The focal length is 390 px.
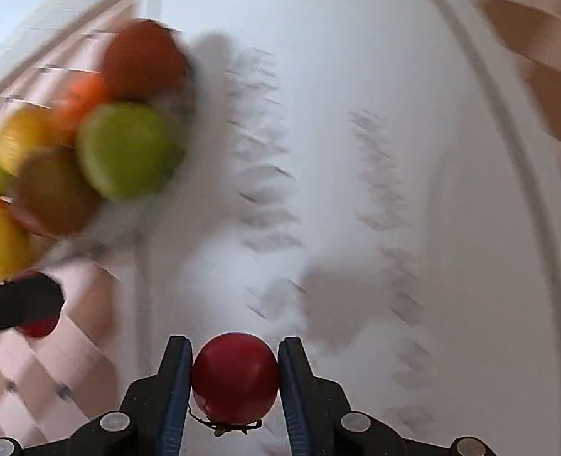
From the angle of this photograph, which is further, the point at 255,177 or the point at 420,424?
the point at 255,177

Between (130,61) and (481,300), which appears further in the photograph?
(130,61)

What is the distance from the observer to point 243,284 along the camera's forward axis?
20.0 centimetres

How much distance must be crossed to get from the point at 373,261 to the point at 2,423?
336 millimetres

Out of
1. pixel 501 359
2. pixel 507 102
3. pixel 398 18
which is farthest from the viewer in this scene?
pixel 398 18

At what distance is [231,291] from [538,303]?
0.504 feet

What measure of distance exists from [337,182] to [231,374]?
11.8 cm

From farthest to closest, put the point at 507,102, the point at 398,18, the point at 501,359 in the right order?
the point at 398,18 > the point at 507,102 > the point at 501,359

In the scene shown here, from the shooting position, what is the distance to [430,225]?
0.567 feet

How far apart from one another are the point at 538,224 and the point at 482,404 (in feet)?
0.277

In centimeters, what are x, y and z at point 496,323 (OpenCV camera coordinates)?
(9.7, 4.0, 14.9)

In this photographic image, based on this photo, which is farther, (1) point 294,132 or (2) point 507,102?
(1) point 294,132

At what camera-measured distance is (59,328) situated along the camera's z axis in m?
0.244

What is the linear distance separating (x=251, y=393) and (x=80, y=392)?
0.180 m

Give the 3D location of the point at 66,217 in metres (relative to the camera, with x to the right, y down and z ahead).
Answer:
(-0.135, -0.008, 0.221)

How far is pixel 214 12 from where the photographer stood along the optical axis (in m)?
0.276

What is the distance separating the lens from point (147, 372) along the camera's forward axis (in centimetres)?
20.6

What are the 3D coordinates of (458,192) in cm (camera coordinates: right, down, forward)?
(8.6, -1.7, 17.2)

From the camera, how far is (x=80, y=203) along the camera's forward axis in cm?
22.6

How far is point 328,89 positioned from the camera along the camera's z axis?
0.215 metres

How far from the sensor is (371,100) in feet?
0.665

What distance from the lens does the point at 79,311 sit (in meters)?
0.240

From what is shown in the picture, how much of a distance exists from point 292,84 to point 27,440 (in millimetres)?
332
